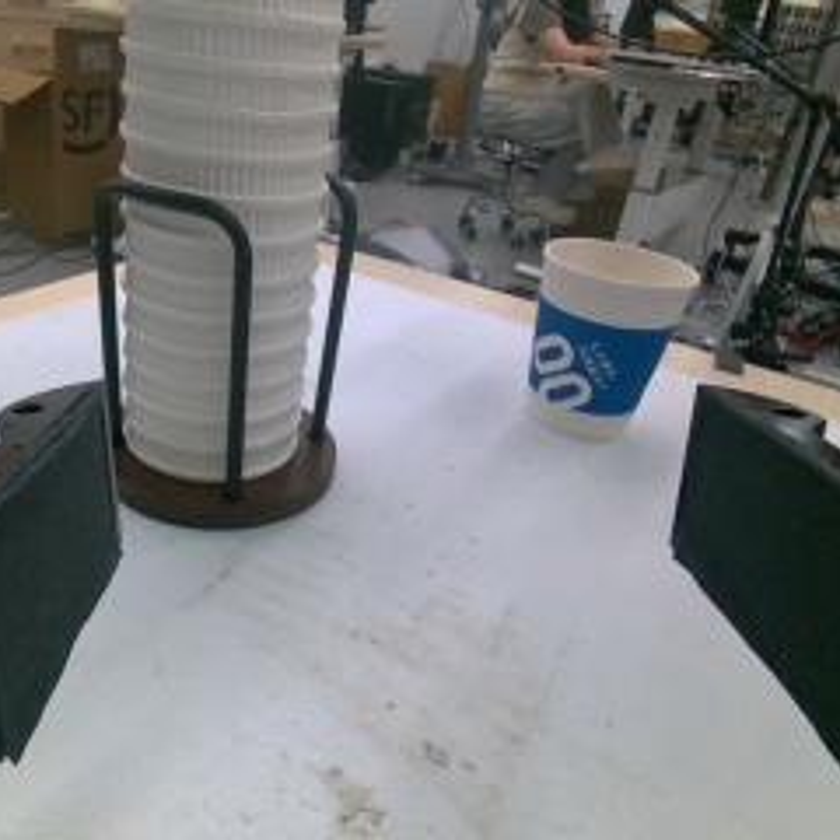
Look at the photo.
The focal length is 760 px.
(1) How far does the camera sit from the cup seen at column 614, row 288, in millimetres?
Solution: 360 millimetres
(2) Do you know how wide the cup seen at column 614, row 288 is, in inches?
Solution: 2.4 inches
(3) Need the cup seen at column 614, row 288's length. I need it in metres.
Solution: 0.106 metres
